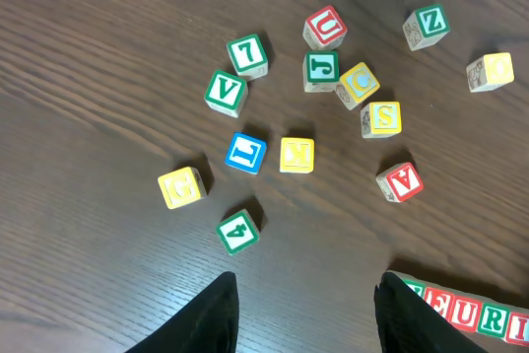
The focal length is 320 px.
Measured from the fingertips, the dozen loose cubes is 0.205 m away.
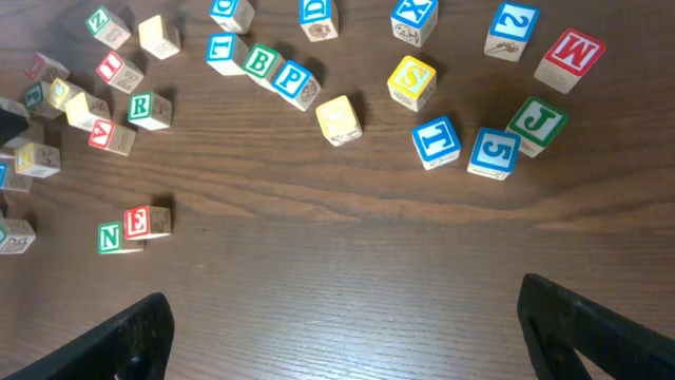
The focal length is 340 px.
Measured from the fingertips, the pale-yellow-topped cube is 0.219 m away.
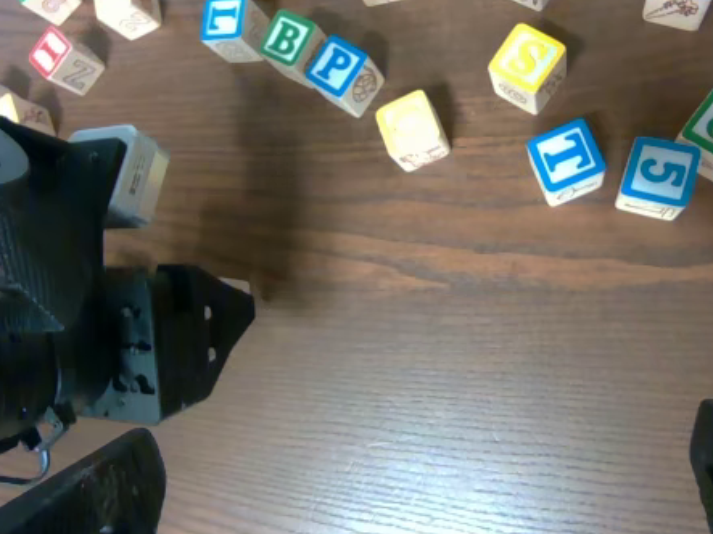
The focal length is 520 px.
Measured from the fingertips, the pale yellow cube is 0.218 m away.
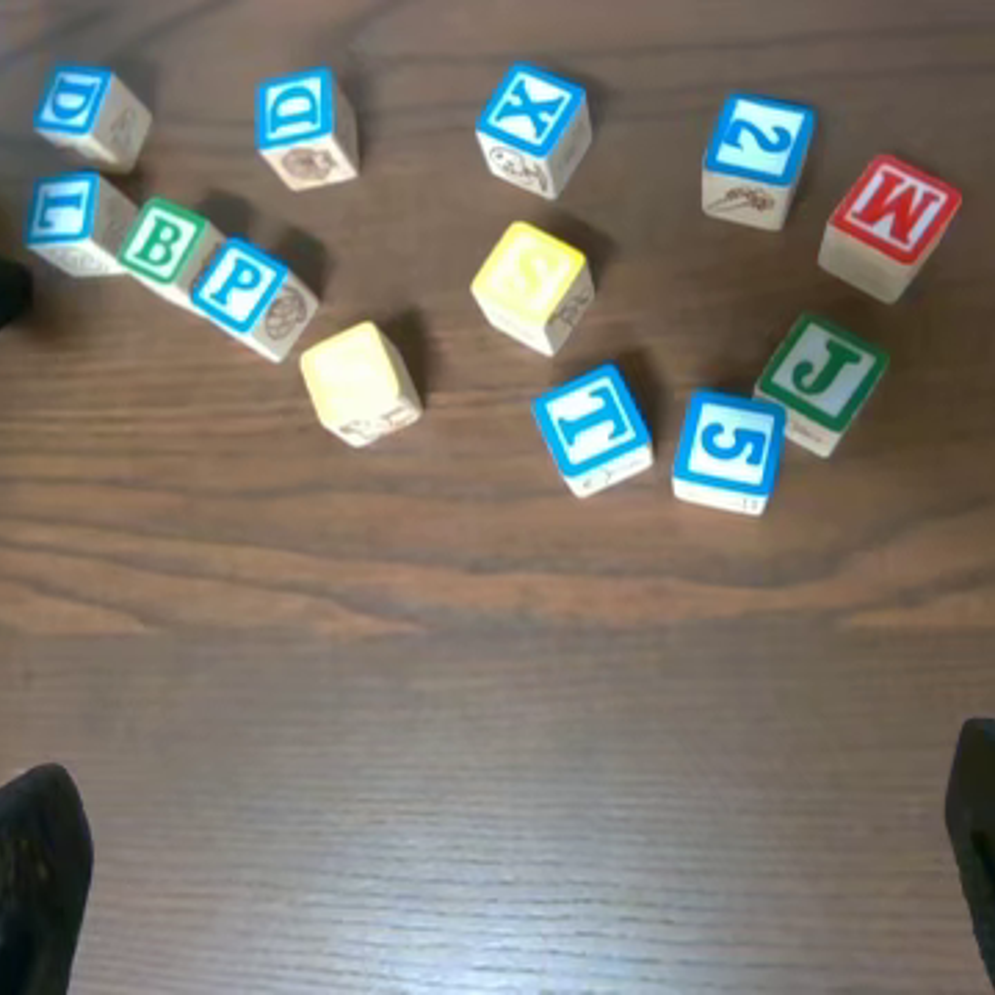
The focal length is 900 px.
Measured from the fingertips, the pale-yellow-topped wooden cube is 0.233 m away.
